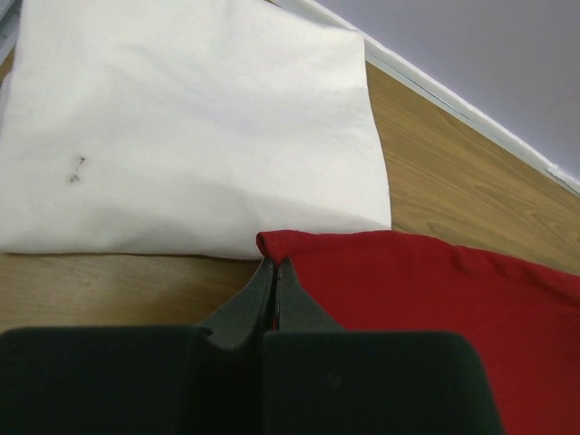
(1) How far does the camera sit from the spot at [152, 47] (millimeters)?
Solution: 233
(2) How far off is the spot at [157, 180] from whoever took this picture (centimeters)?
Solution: 20.3
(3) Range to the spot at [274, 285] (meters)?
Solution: 0.116
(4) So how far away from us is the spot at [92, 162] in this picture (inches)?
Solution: 7.6
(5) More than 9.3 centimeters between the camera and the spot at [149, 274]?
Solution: yes
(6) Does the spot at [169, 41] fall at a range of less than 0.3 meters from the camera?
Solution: yes
